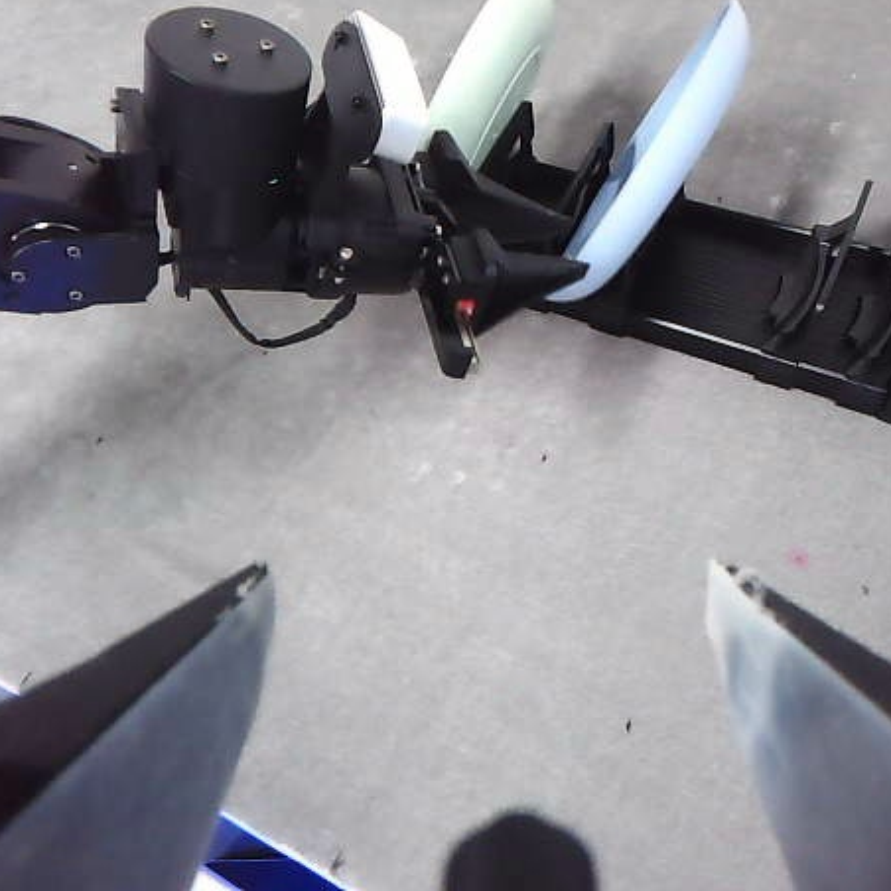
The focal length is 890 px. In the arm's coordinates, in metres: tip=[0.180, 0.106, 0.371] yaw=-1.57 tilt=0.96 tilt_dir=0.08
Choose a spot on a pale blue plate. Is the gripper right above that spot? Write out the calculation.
Pale blue plate: pixel (661, 142)
Where the gripper would land: (574, 856)
Offset right in the image: about 0.056 m
Offset up in the image: about 0.305 m
Image right, in the arm's axes = (cos(yaw), sin(yaw)) = (cos(-1.57), sin(-1.57)) = (0.001, -1.000)
Image up, in the arm's axes = (-sin(yaw), cos(yaw)) = (1.000, 0.001)
Move = offset right * image right + offset up * image up = 0.056 * (0.001, -1.000) + 0.305 * (1.000, 0.001) = (0.305, -0.056) m
New position = tip + move = (0.180, 0.106) + (0.305, -0.056) = (0.485, 0.050) m
Length of the move = sqrt(0.305^2 + (-0.056)^2) = 0.310 m
Lined up (within 0.02 m)? 0.310 >= 0.02, so no
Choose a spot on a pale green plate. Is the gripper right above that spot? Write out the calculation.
Pale green plate: pixel (497, 54)
Where the gripper would land: (574, 856)
Offset right in the image: about -0.025 m
Offset up in the image: about 0.361 m
Image right, in the arm's axes = (cos(yaw), sin(yaw)) = (cos(-1.57), sin(-1.57)) = (0.001, -1.000)
Image up, in the arm's axes = (-sin(yaw), cos(yaw)) = (1.000, 0.001)
Move = offset right * image right + offset up * image up = -0.025 * (0.001, -1.000) + 0.361 * (1.000, 0.001) = (0.361, 0.025) m
New position = tip + move = (0.180, 0.106) + (0.361, 0.025) = (0.541, 0.131) m
Length of the move = sqrt(0.361^2 + 0.025^2) = 0.362 m
Lined up (within 0.02 m)? 0.362 >= 0.02, so no
